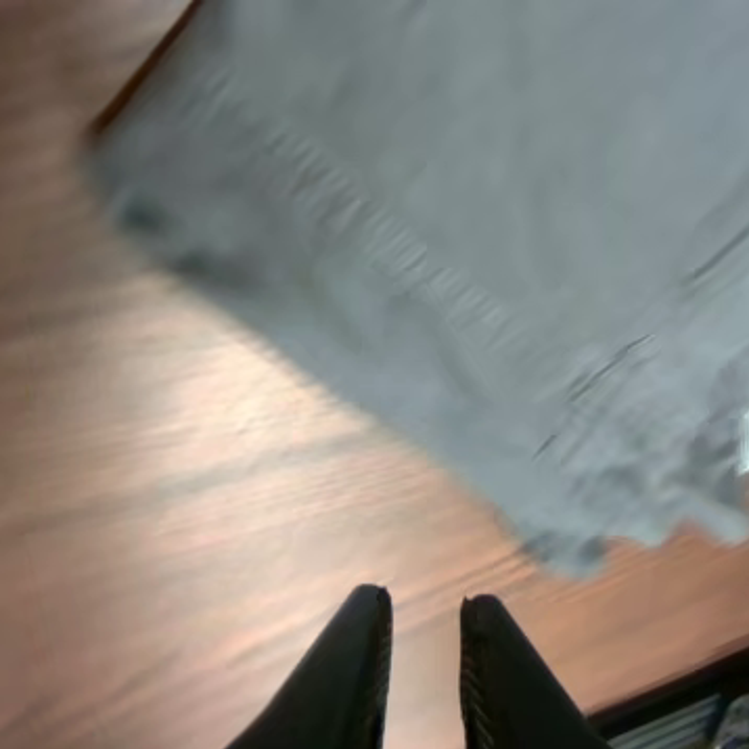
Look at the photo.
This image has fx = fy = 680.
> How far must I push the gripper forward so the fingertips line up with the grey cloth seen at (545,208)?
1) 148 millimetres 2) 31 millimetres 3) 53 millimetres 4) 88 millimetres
1)
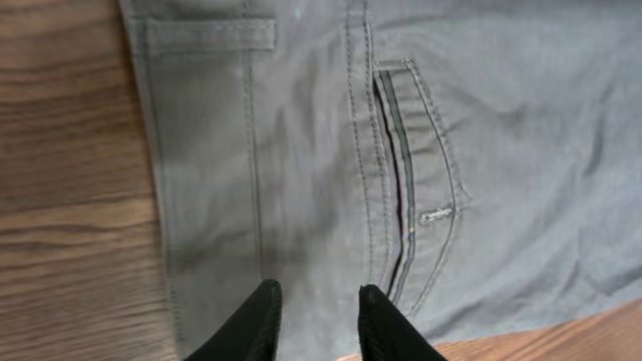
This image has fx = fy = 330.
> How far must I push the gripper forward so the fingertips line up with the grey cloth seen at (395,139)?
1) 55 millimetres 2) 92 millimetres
2)
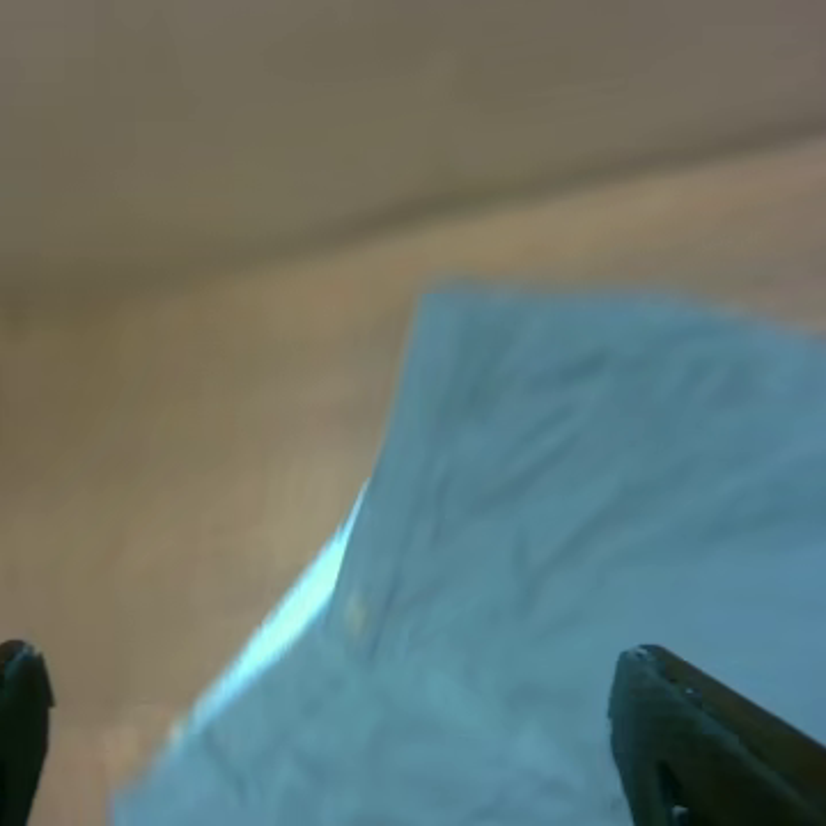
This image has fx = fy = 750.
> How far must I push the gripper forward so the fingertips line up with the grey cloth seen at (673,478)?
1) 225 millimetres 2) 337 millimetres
2)
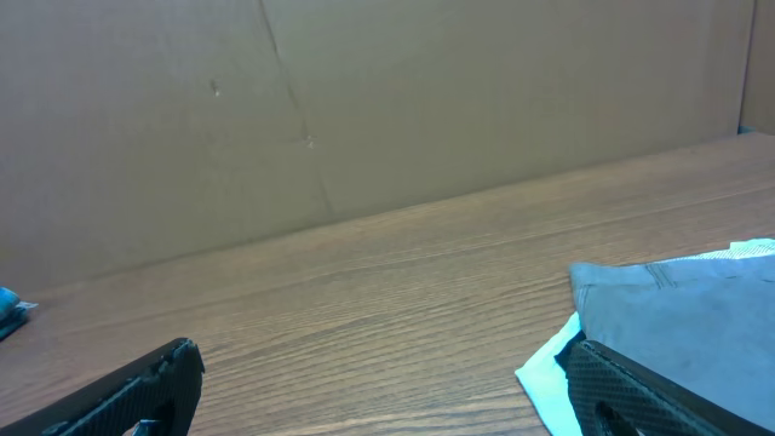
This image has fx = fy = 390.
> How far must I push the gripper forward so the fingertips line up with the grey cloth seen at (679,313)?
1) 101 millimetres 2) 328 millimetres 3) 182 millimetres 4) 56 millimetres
3)
